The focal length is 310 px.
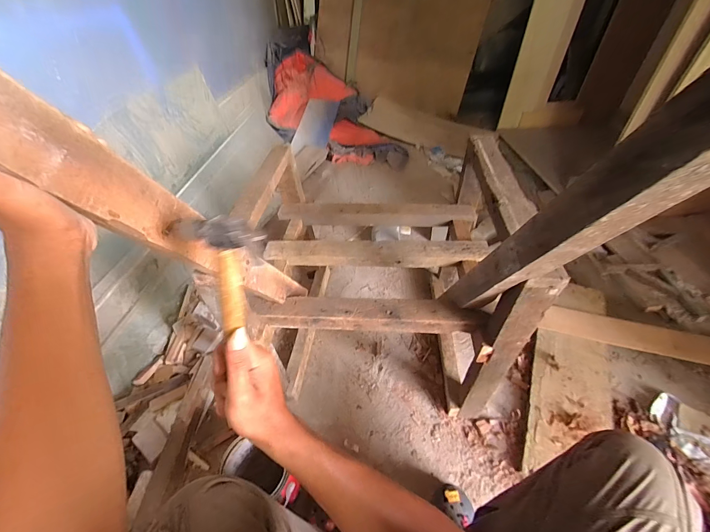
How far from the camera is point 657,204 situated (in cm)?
25.3

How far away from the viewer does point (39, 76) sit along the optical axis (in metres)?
0.826

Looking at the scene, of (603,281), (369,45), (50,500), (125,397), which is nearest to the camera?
(50,500)

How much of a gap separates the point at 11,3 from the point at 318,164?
3.870ft

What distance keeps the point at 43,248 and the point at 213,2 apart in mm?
1872

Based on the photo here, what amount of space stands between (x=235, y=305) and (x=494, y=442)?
78.6 centimetres

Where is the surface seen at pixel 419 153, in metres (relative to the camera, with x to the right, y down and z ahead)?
(0.393, -0.679, 1.861)

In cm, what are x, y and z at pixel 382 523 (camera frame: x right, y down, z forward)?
(2.8, 26.0, 31.1)

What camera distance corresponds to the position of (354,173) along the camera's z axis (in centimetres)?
174.1

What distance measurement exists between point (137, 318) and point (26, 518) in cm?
96.2

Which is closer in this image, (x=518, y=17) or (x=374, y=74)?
(x=518, y=17)

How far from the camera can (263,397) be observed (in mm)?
316

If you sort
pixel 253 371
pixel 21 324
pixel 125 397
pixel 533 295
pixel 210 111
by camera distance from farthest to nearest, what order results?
pixel 210 111 > pixel 125 397 > pixel 533 295 > pixel 253 371 > pixel 21 324

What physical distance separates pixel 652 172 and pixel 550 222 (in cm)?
11.9

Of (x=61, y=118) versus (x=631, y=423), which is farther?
(x=631, y=423)

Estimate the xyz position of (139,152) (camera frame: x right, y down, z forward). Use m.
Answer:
(-0.785, -0.411, 1.118)

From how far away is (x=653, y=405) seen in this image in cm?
82.2

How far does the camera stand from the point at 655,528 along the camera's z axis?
1.242ft

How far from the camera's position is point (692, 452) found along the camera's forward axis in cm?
74.4

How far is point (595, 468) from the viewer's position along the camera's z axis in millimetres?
453

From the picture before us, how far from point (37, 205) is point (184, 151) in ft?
4.216

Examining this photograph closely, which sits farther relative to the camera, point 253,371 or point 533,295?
point 533,295

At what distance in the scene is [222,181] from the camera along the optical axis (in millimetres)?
1401
